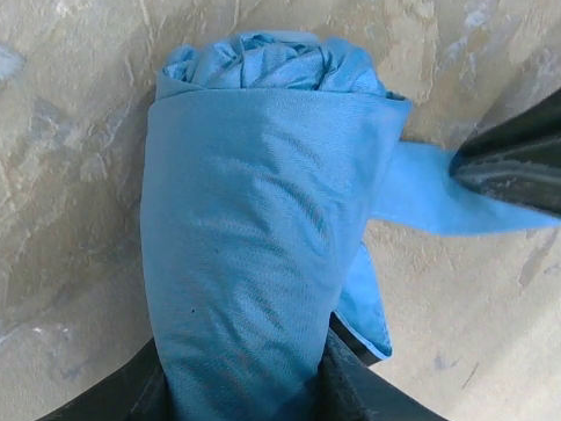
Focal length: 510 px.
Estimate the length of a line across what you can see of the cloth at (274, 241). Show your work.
Physical size ≈ 7.7 cm
Edge pixels: (164, 372), (399, 96)
Apparent size = √((399 - 164)² + (372 - 96)²) = 362 px
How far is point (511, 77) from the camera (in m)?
0.175
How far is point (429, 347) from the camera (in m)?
0.228
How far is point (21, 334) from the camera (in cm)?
13.9
